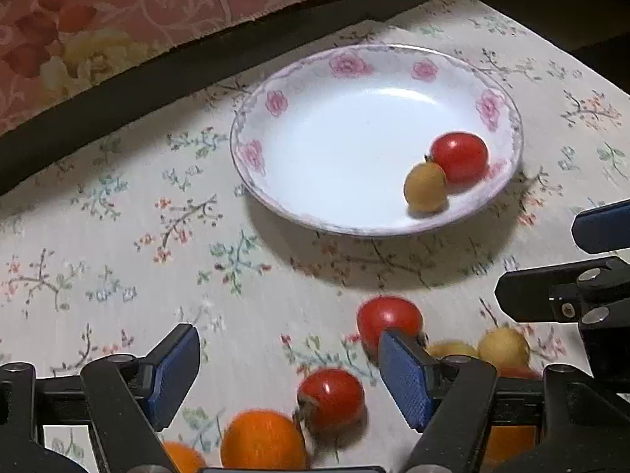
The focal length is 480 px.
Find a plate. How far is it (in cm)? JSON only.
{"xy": [326, 141], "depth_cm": 31.4}
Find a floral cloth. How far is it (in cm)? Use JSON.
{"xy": [139, 234], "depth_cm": 29.4}
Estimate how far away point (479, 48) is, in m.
0.366
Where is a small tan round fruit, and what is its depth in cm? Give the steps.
Location: (426, 190)
Opposite edges: (403, 187), (447, 187)
Apparent size = 447 − 403 = 44 px
Physical size ≈ 2.4 cm
Distance from the camera = focal length × physical size / apparent size = 480 × 2.4 / 44 = 26.2 cm
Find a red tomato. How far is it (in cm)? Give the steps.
Location: (461, 153)
Opposite edges: (443, 134), (480, 177)
Apparent size = √((480 − 443)² + (177 − 134)²) = 57 px
Physical size ≈ 3.2 cm
Distance from the camera = focal length × physical size / apparent size = 480 × 3.2 / 57 = 26.9 cm
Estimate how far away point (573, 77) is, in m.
0.332
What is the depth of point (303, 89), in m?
0.336
